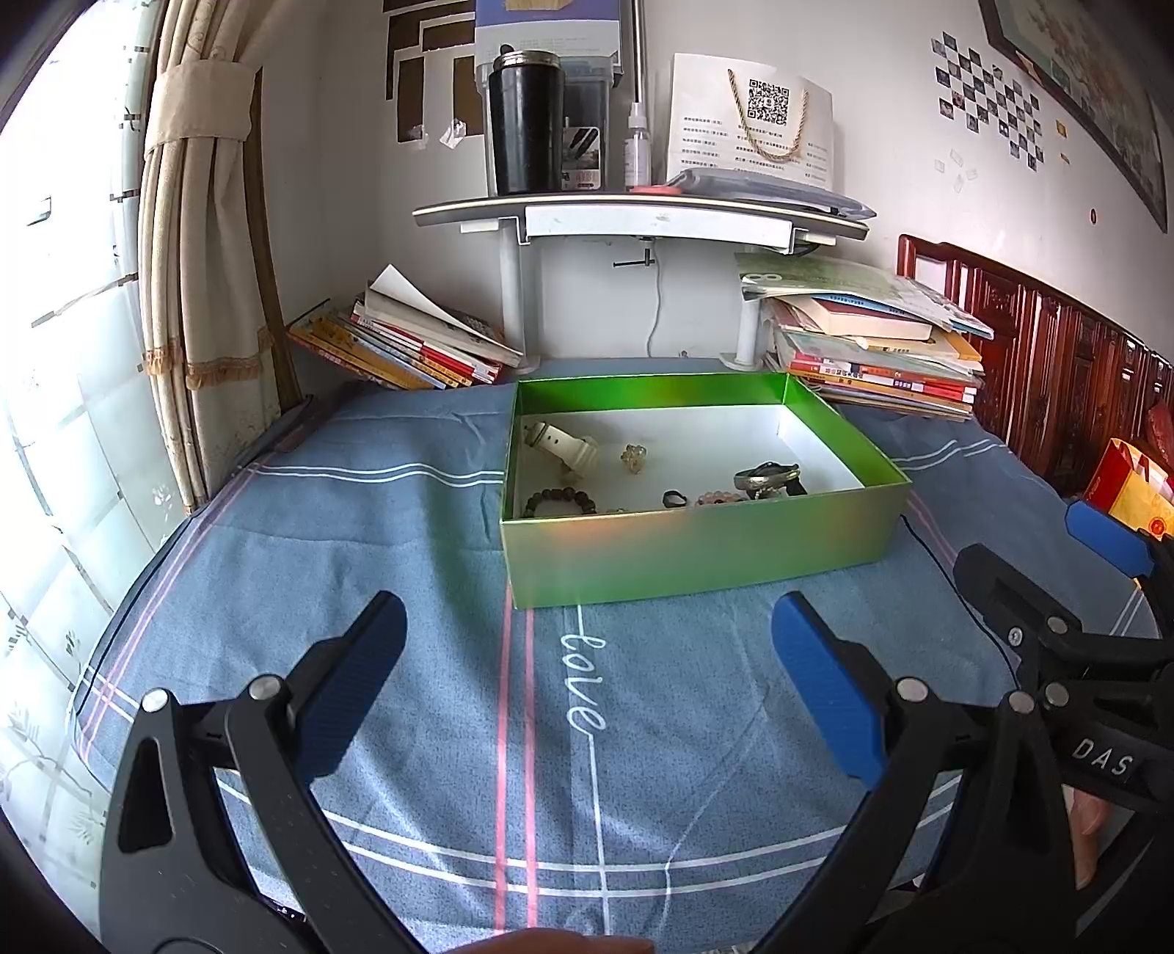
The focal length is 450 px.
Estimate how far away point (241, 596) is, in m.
0.27
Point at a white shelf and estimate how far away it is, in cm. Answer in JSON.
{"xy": [638, 217], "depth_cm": 34.5}
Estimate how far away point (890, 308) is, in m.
0.42
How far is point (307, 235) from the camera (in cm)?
50.7
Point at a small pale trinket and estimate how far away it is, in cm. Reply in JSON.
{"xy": [634, 456], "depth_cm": 39.6}
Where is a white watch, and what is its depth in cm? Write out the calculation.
Pixel: (561, 441)
Opposite edges: (532, 424), (595, 464)
Apparent size = √((595 − 532)² + (464 − 424)²) = 75 px
Real size ≈ 6.0 cm
Depth = focal length × real size / apparent size = 450 × 6.0 / 75 = 36.0 cm
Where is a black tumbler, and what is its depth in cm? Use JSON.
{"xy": [524, 125], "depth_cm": 33.1}
